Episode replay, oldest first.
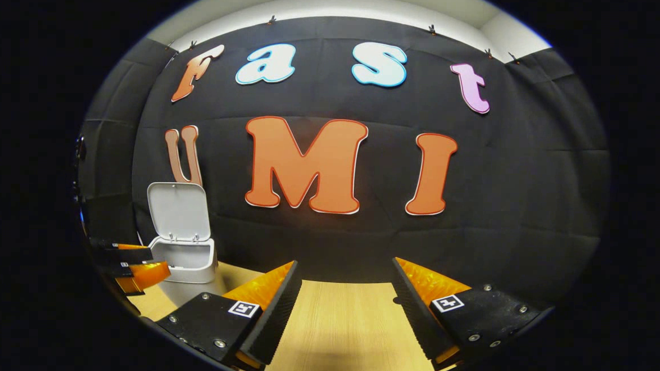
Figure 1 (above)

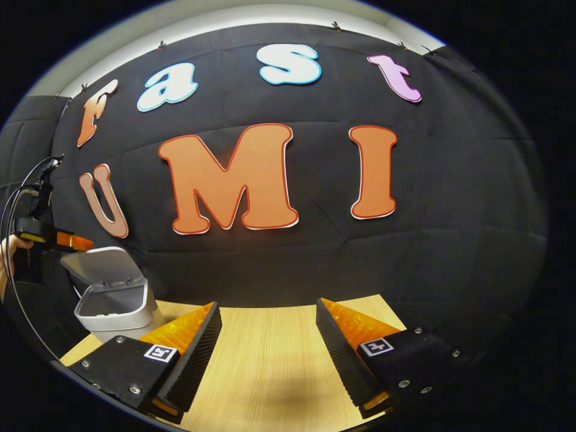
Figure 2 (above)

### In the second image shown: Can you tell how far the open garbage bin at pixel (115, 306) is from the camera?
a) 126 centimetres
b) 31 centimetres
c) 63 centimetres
b

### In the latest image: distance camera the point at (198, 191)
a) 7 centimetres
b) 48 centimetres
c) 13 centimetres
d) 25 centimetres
b

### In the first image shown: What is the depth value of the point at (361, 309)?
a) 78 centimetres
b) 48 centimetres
b

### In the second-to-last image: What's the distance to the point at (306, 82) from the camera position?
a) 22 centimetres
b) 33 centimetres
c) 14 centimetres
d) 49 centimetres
d

